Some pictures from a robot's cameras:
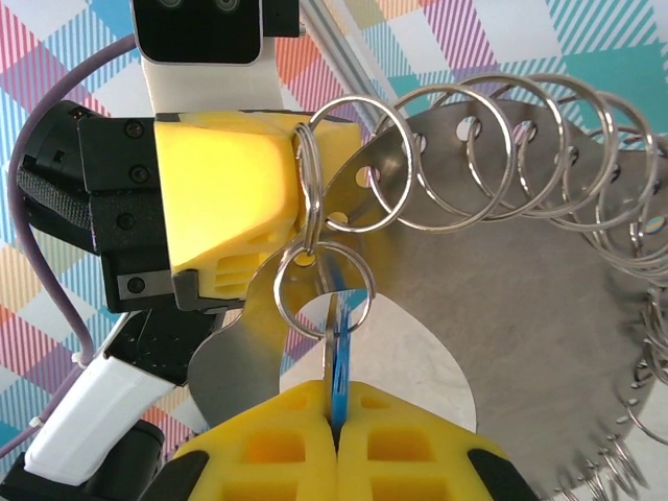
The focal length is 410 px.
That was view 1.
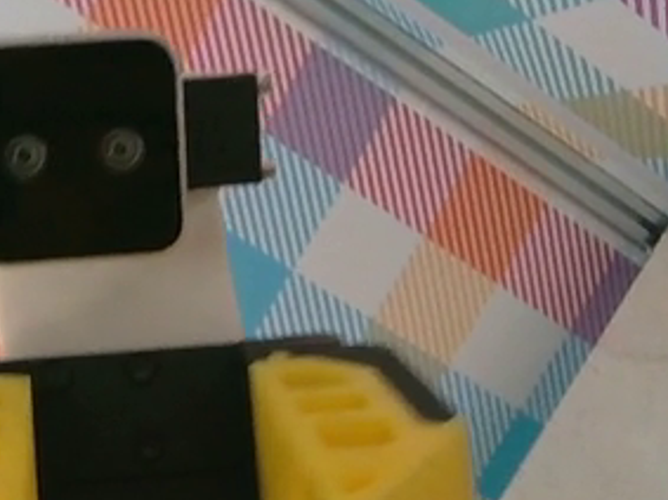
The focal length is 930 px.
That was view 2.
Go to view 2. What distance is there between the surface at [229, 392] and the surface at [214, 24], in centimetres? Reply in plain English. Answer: Measured in 3D, the distance from the surface at [229, 392] to the surface at [214, 24] is 64.6cm.
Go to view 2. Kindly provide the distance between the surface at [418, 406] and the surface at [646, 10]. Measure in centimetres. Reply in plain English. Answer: Measured in 3D, the distance from the surface at [418, 406] to the surface at [646, 10] is 49.9cm.
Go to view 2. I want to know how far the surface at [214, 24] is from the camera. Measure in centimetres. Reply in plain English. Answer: The range from the camera to the surface at [214, 24] is 78.0cm.
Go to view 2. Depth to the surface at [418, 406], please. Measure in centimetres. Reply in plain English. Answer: The surface at [418, 406] appears at a camera distance of 14.4cm.
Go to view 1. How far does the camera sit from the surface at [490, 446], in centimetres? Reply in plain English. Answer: In camera coordinates, the surface at [490, 446] has a depth of 6.4cm.
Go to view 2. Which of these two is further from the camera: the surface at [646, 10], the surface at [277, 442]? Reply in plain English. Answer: Of the surface at [646, 10] and the surface at [277, 442], the more distant from the viewpoint is the surface at [646, 10].
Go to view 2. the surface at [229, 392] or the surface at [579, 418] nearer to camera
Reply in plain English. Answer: Between the surface at [579, 418] and the surface at [229, 392], the nearer to the camera turns out to be the surface at [229, 392].
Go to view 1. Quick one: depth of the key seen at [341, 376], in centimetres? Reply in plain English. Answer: The key seen at [341, 376] is at a depth of 7.7cm.
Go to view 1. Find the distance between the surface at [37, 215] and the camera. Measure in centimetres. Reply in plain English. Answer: By my estimate, the surface at [37, 215] is 20.9cm from the camera.
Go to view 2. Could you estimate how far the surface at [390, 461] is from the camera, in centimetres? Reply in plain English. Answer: The distance between the lens and the surface at [390, 461] is 12.3cm.
